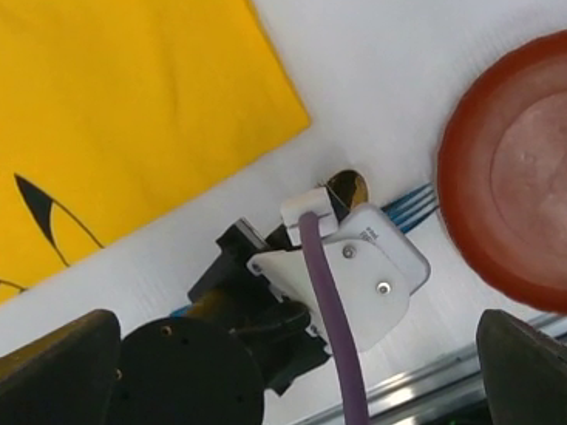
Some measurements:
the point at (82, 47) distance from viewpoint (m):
0.437
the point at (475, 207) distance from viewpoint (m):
0.388
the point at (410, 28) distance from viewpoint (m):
0.386
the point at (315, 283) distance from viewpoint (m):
0.231
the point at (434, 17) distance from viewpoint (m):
0.382
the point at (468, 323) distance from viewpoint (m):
0.400
